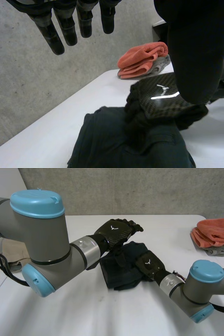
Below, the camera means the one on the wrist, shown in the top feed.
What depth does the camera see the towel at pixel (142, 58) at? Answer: 0.553 metres
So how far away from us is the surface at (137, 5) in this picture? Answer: 1.346 metres
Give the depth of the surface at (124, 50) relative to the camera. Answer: 1.156 metres
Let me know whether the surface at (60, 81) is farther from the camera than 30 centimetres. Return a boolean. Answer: true
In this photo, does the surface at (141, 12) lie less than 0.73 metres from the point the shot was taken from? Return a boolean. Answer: false
